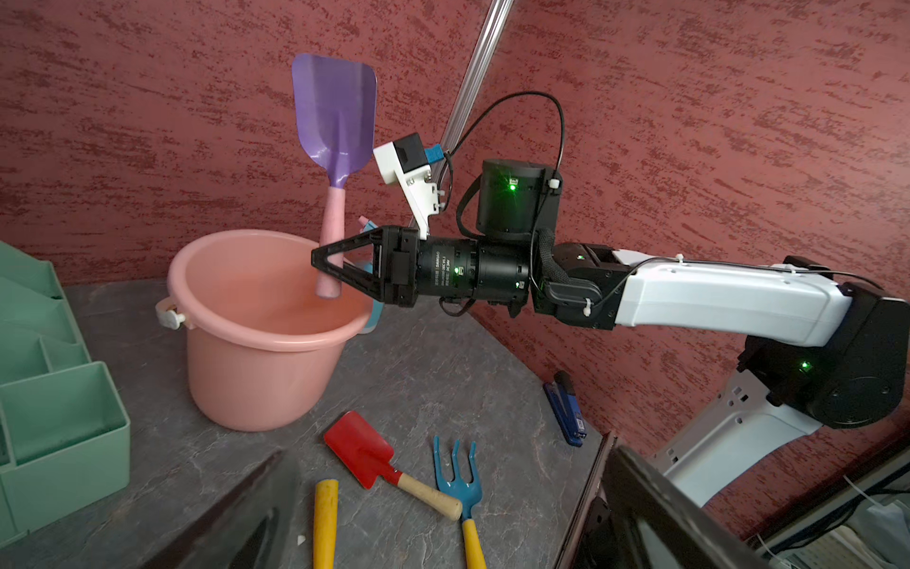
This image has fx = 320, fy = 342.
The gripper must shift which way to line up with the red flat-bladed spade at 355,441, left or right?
left
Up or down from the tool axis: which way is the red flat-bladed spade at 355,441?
down
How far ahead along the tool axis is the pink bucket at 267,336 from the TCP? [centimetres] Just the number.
19.1
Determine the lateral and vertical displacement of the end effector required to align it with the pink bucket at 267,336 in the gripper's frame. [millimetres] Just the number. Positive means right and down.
(-177, 95)
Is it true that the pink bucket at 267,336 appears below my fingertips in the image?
no
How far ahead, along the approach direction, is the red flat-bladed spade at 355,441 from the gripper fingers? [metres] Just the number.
0.250
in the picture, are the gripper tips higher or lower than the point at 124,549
higher
